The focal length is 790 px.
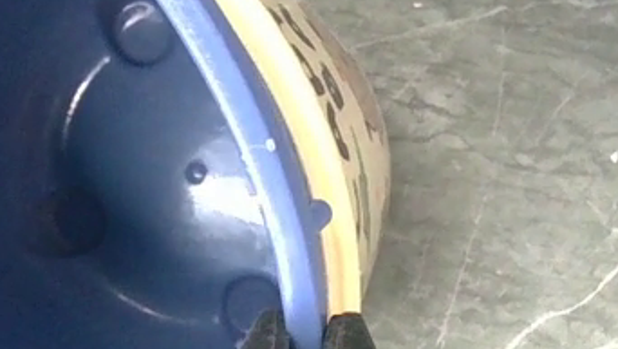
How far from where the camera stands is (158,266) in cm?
32.9

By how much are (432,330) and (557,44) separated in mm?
172

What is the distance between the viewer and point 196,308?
326 mm

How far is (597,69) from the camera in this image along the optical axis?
1.365ft

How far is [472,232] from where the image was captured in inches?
17.04

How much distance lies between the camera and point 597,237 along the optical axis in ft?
1.39

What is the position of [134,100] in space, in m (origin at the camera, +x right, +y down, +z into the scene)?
(-0.069, -0.029, 0.317)

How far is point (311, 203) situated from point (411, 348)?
0.32 meters

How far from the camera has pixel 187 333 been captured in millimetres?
322

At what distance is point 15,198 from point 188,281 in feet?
0.25

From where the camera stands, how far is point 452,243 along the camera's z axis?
17.12 inches

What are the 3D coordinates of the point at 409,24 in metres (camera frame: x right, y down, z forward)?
(0.055, -0.080, 0.426)

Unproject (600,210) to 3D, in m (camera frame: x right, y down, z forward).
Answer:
(0.161, 0.020, 0.423)

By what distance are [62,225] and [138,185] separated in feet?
0.12

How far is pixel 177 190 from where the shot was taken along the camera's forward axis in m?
0.32

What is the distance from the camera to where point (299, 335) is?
0.12 metres

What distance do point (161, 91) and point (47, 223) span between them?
7.4cm
